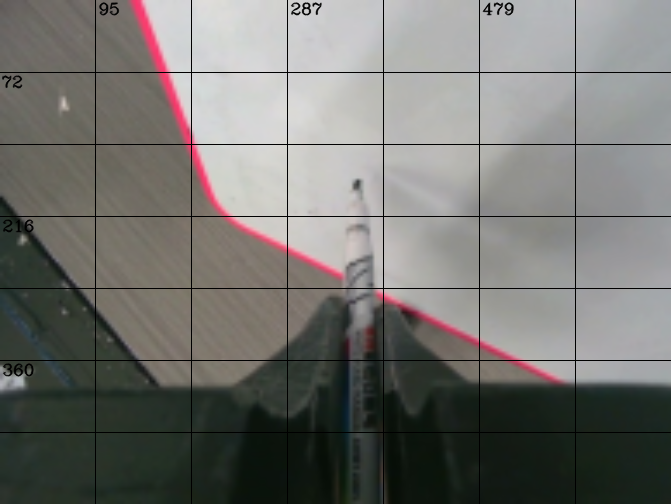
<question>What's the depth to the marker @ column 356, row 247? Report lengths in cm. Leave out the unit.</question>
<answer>15.1</answer>
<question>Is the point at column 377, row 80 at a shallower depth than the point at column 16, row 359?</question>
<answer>Yes</answer>
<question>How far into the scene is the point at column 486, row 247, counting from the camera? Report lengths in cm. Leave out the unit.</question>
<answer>19.2</answer>
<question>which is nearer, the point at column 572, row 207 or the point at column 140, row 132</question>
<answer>point at column 572, row 207</answer>
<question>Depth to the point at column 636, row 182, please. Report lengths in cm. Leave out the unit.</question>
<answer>13.2</answer>
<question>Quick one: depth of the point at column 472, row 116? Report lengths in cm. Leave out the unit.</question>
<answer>14.7</answer>
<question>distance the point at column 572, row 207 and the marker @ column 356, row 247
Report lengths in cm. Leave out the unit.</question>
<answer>7.7</answer>
